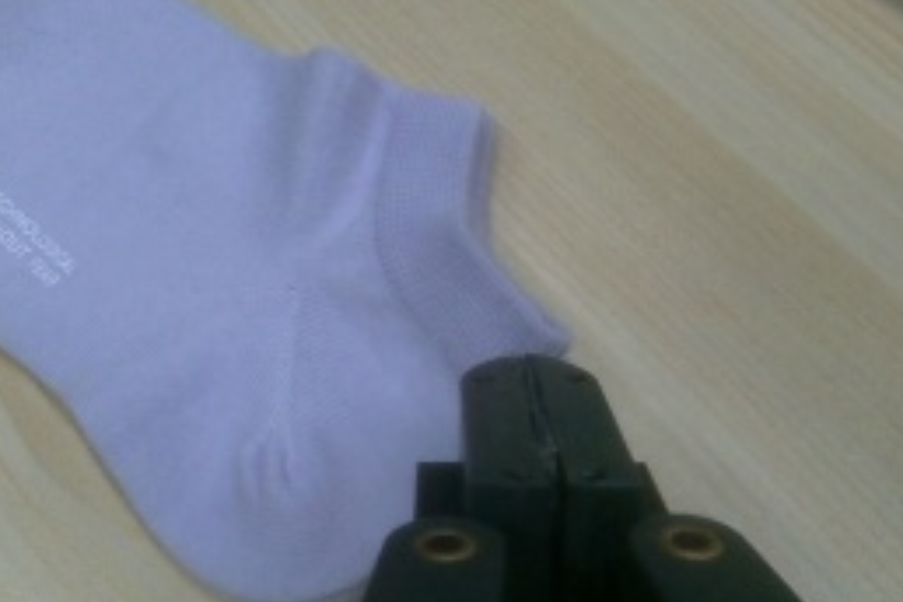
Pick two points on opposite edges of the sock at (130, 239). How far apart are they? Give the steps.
Physical span: about 8.7 cm
Endpoints: (16, 355), (314, 54)
Span in pixels = sqrt((314 - 16)^2 + (355 - 54)^2) = 424 px
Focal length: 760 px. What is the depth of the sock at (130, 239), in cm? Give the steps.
Depth = focal length * physical span / span in pixels = 760 * 8.7 / 424 = 15.6 cm
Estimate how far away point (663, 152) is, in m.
0.15
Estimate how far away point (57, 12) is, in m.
0.17
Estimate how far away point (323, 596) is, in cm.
12.1
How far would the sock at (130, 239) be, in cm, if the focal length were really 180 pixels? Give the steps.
Depth = focal length * physical span / span in pixels = 180 * 8.7 / 424 = 3.7 cm
